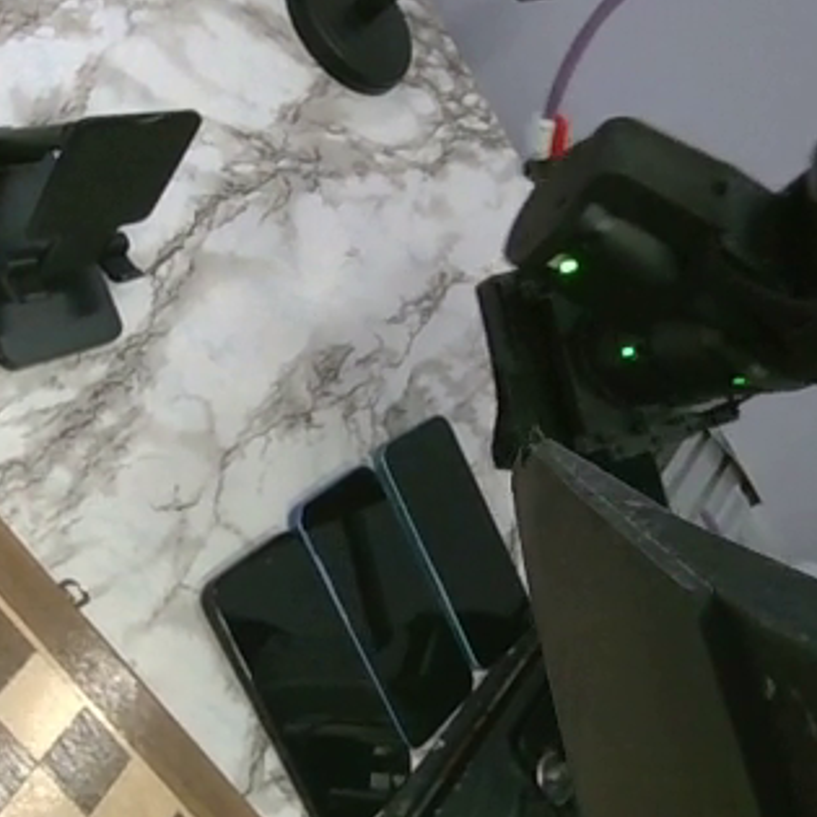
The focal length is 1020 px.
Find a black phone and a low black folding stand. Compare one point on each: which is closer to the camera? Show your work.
Black phone: pixel (356, 535), depth ≈ 56.3 cm
Low black folding stand: pixel (45, 221), depth ≈ 42.9 cm
Depths: 42.9 < 56.3
Answer: low black folding stand
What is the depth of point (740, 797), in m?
0.079
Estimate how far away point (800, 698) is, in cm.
7.0
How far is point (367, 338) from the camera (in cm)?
63.9
